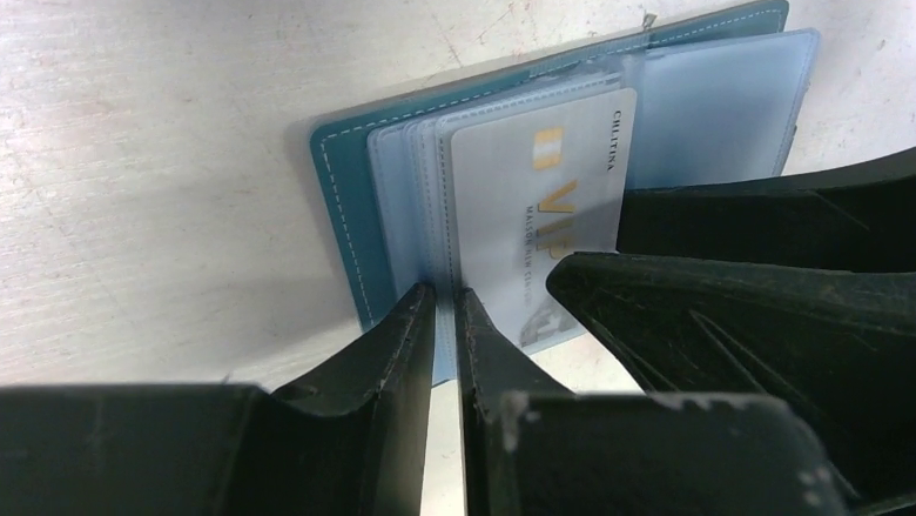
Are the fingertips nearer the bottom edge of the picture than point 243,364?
no

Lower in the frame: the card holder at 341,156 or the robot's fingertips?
the robot's fingertips

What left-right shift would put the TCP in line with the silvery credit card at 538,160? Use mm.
26 right

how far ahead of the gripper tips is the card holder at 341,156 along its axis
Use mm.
12

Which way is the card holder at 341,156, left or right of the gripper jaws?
left

